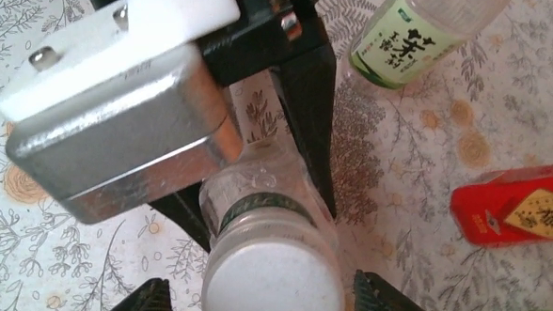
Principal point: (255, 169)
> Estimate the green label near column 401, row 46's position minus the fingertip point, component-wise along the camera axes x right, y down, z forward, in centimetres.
(10.7, -12.4, 17.5)
